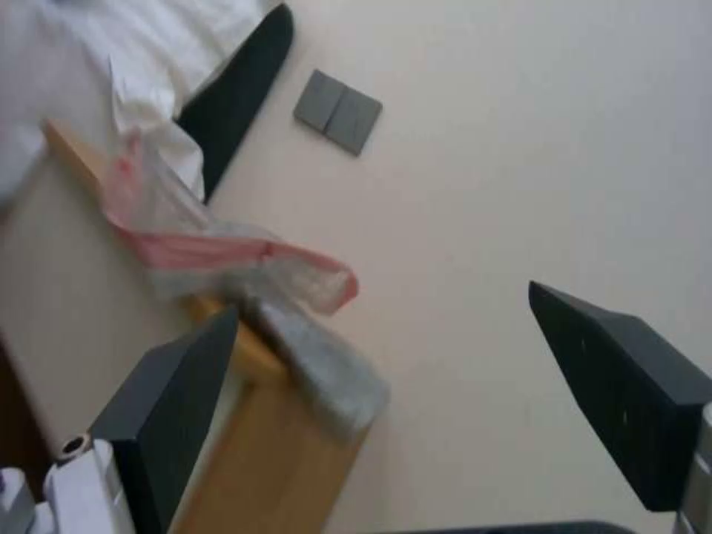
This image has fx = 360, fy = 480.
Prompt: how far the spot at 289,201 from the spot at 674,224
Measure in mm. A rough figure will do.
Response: 617 mm

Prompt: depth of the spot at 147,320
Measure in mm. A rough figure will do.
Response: 315 mm

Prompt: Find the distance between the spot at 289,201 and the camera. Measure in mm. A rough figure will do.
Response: 718 mm

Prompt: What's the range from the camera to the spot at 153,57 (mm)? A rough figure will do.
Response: 603 mm

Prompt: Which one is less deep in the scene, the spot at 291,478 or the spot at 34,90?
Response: the spot at 291,478

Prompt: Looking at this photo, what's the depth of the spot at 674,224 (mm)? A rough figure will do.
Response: 487 mm

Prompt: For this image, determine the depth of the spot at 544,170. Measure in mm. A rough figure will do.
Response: 562 mm

